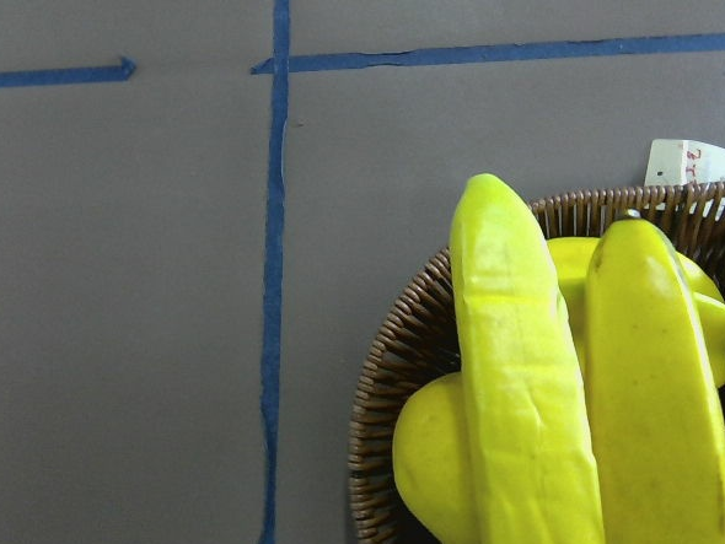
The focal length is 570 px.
Q1. the spot at pixel (595,382) or the spot at pixel (286,510) nearer to camera
Reply in plain English.
A1. Comparing the spot at pixel (595,382) with the spot at pixel (286,510), the nearer to the camera is the spot at pixel (595,382).

Q2. At what distance from the camera does the spot at pixel (41,322) appear? Round it. Reply in plain English.
A2. The distance between the lens and the spot at pixel (41,322) is 12 inches.

Q3. I want to know how far the spot at pixel (31,430) is from the camera. Round it. Reply in plain English.
A3. The camera sees the spot at pixel (31,430) at a depth of 12 inches.

Q4. Please tell me the depth of the spot at pixel (613,4) as seen from the camera. Round it. Reply in plain English.
A4. The spot at pixel (613,4) appears at a camera distance of 12 inches.

Q5. What distance is the spot at pixel (171,520) from the camera at? Round it. Reply in plain English.
A5. Along the camera's viewing axis, the spot at pixel (171,520) is 11 inches out.

Q6. What distance separates the spot at pixel (415,50) from the camera? Round it. Reply in plain English.
A6. The camera is separated from the spot at pixel (415,50) by 13 inches.

Q7. What is the direct line distance between the spot at pixel (286,510) and the spot at pixel (31,430)? Round it. Reply in plain English.
A7. The real-world distance between the spot at pixel (286,510) and the spot at pixel (31,430) is approximately 6 inches.

